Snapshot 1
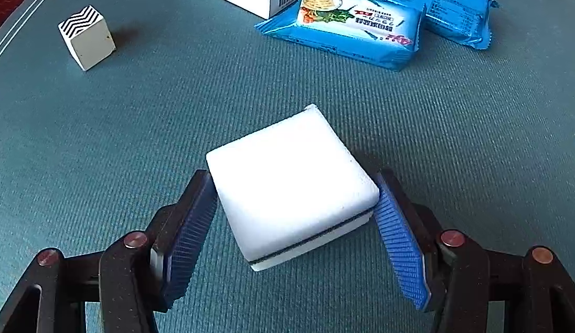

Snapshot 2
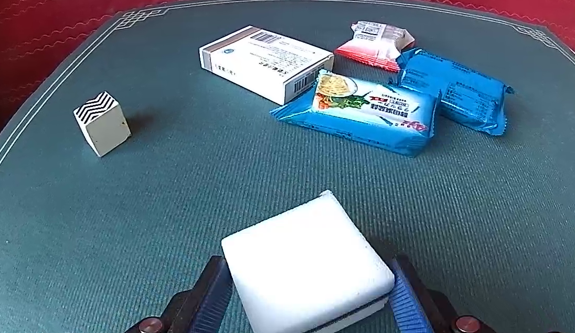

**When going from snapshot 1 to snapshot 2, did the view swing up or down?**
Up

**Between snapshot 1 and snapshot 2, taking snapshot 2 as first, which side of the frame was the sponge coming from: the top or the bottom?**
The bottom

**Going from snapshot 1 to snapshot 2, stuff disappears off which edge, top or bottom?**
Bottom

